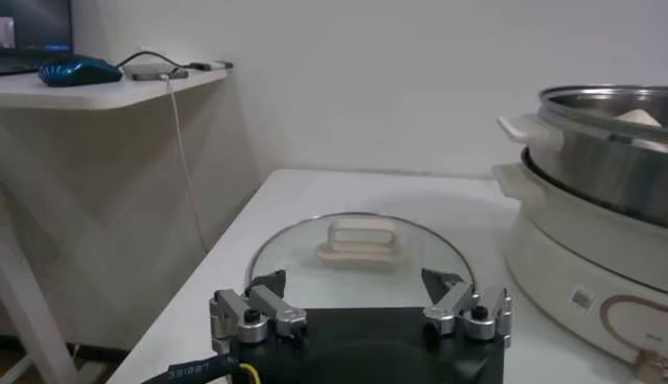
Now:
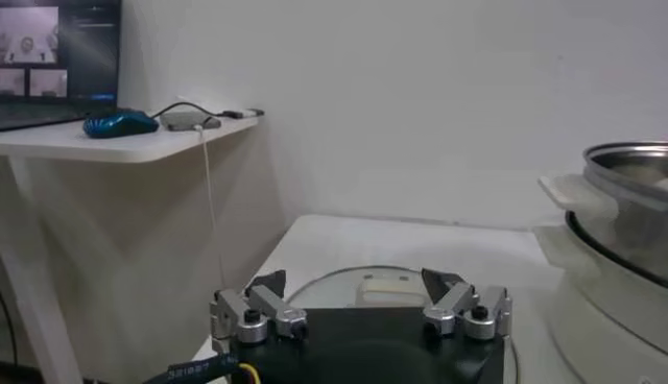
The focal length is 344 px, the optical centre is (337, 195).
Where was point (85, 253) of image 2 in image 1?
[53, 215]
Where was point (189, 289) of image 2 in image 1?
[166, 248]
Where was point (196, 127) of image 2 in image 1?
[163, 77]
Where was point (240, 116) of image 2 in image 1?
[208, 68]
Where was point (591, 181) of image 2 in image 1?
[544, 118]
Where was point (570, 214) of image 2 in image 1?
[525, 151]
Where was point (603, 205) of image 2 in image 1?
[553, 138]
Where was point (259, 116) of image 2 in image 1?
[228, 68]
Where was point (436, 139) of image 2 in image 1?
[407, 89]
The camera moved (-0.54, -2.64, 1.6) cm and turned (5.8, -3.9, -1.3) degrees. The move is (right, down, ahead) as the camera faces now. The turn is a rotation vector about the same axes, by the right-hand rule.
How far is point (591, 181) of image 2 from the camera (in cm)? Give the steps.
In image 1: (544, 118)
Lens distortion: small
Without the rotation = (544, 118) rotated by (-5.8, 3.9, 1.3) degrees = (575, 156)
Disparity in y = 156 − 181 = -25 px
Pixels from centre = 156 − 195 = -39 px
Depth = (focal length × move down − pixels from centre × move ahead) ÷ disparity = (344 × (-2.64) − (-39) × 1.6) ÷ (-25) = (-908.16 − (-62.4)) ÷ (-25) = -845.76 ÷ (-25) = 33.8 cm
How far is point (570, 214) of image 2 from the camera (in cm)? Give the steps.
In image 1: (525, 151)
Lens distortion: small
Without the rotation = (525, 151) rotated by (-5.8, 3.9, 1.3) degrees = (556, 190)
Disparity in y = 190 − 214 = -24 px
Pixels from centre = 190 − 195 = -5 px
Depth = (focal length × move down − pixels from centre × move ahead) ÷ disparity = (344 × (-2.64) − (-5) × 1.6) ÷ (-24) = (-908.16 − (-8)) ÷ (-24) = -900.16 ÷ (-24) = 37.5 cm
